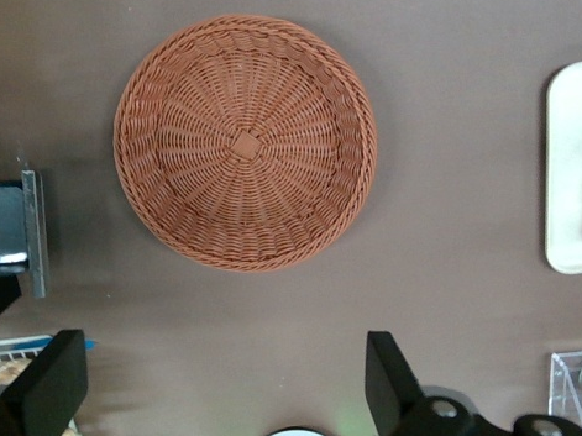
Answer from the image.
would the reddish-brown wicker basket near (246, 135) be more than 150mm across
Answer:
yes
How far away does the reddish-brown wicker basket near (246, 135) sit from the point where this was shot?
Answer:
56.7cm
